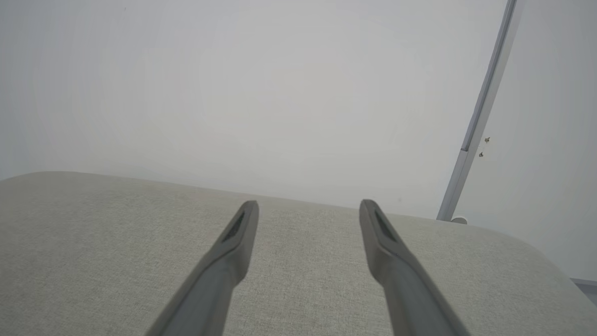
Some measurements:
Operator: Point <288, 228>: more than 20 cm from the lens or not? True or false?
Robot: true
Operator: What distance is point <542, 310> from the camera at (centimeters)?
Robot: ~28.2 cm
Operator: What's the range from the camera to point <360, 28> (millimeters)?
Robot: ~499 mm
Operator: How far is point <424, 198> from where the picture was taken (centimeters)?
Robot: ~60.8 cm
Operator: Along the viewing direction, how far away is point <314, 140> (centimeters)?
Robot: ~59.1 cm
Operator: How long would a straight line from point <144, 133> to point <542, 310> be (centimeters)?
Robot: ~80.9 cm
